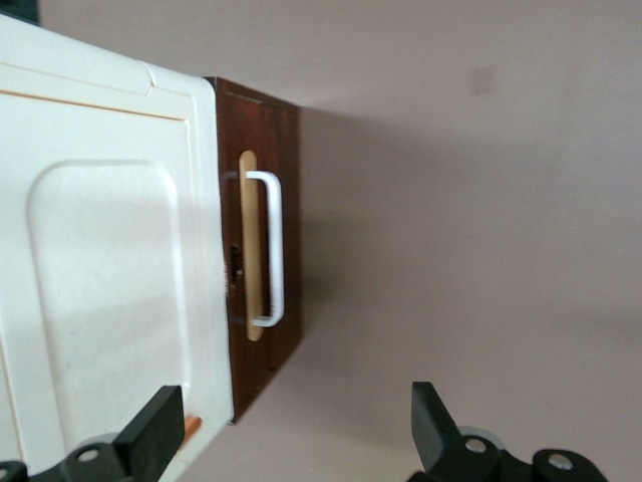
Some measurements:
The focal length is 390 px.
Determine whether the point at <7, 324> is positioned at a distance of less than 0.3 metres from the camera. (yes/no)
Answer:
yes
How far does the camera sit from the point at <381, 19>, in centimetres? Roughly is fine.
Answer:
Around 48 centimetres.
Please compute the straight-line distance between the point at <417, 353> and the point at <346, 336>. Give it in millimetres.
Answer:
106 millimetres
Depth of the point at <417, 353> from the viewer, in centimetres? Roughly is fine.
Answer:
It's roughly 56 centimetres from the lens.
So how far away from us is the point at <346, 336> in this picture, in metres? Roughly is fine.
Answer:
0.59 metres, roughly.
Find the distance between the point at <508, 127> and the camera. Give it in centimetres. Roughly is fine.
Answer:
The depth is 46 centimetres.
